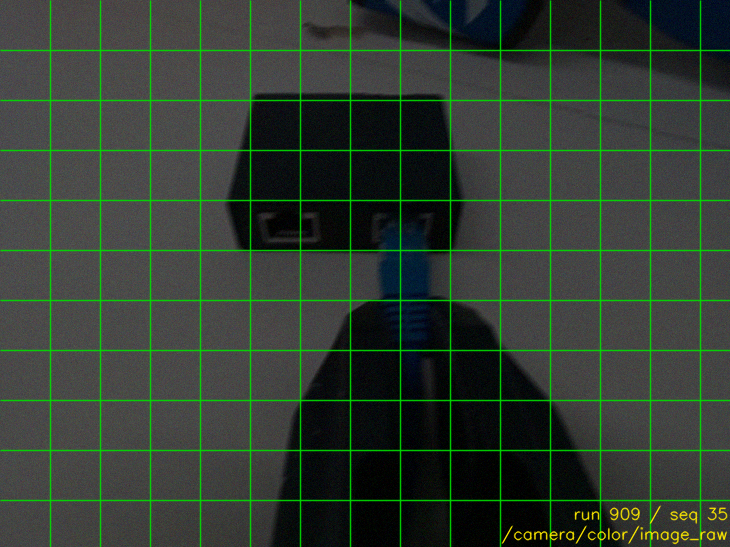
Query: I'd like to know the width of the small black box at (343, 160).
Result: Around 5.4 cm across.
